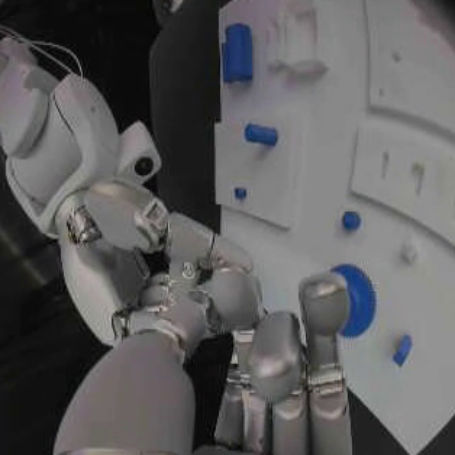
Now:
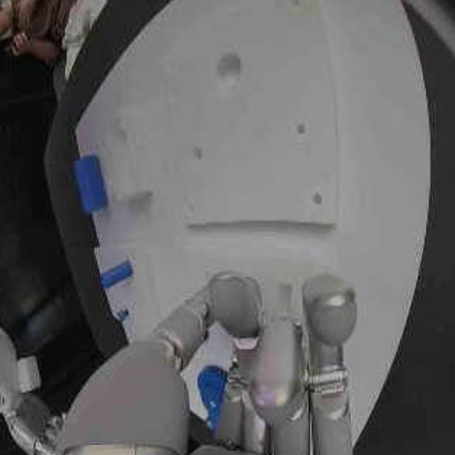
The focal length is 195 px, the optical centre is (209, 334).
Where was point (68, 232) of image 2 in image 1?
[169, 122]
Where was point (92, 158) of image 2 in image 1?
[246, 29]
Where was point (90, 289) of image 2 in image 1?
[182, 182]
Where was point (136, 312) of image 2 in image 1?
[262, 192]
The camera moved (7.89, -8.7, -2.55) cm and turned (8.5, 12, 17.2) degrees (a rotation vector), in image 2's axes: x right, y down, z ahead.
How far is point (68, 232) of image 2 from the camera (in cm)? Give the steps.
In image 1: (169, 122)
Lens distortion: too large to triangulate
Estimated depth ~ 39.3 cm
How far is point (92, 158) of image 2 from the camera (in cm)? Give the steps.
In image 1: (246, 29)
Lens distortion: too large to triangulate
Estimated depth ~ 17.9 cm
